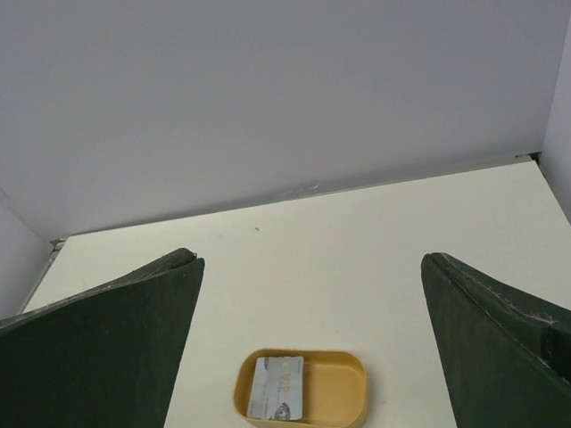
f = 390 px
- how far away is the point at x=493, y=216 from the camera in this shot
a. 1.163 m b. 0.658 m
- b
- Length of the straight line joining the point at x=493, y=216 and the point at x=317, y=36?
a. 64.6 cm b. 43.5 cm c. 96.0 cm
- b
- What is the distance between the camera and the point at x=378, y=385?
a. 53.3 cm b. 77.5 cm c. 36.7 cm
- a
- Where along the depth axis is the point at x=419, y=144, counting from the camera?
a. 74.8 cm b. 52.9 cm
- a
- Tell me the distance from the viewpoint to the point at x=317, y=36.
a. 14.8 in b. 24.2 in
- b
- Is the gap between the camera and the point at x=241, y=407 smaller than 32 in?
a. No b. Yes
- b
